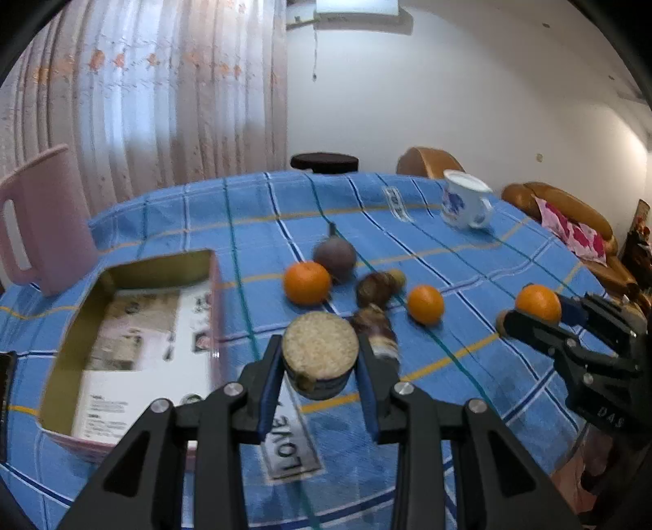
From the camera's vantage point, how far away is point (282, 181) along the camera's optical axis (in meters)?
0.422

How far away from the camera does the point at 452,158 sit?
1263 millimetres

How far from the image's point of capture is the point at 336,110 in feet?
6.846

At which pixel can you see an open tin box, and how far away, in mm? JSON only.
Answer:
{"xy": [135, 326], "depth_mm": 200}

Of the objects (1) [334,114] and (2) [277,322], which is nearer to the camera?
(2) [277,322]

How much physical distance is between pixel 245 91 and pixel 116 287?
6.412 feet

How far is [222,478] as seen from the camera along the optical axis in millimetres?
41

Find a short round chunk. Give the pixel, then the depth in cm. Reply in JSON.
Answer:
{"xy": [321, 347], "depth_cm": 10.2}

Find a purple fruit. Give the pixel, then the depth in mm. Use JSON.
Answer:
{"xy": [335, 255], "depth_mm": 255}

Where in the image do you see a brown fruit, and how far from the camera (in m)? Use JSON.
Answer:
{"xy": [377, 288], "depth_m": 0.232}

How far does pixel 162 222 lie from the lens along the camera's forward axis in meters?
0.358

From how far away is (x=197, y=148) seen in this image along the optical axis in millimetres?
1149

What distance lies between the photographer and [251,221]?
1.277ft

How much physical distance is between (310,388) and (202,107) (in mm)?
1610

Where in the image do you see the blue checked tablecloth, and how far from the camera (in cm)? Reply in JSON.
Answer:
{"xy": [469, 367], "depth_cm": 18.0}

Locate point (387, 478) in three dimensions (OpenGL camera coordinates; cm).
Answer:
(4.2, -12.2, -11.3)

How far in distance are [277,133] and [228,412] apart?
253.0 cm

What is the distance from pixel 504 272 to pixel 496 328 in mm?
144

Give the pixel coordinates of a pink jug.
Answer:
[45,220]

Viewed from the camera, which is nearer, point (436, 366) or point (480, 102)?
point (436, 366)

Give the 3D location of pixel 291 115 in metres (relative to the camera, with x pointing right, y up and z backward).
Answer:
(-0.283, 1.681, -2.161)

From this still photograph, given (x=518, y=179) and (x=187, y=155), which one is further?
(x=518, y=179)

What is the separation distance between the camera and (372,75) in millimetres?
1797
